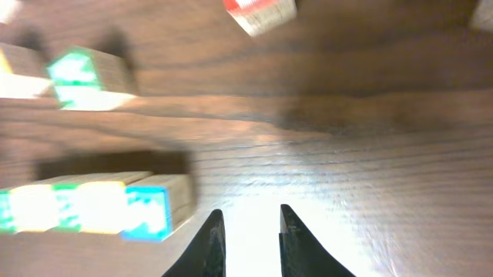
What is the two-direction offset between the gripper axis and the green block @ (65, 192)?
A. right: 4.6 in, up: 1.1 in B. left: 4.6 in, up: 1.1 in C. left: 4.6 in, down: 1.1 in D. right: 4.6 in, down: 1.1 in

C

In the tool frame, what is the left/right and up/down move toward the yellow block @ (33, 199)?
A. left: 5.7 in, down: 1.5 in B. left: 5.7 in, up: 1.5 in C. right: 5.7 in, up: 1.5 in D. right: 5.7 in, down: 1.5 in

A

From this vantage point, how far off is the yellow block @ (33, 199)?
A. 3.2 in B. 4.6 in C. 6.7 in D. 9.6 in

C

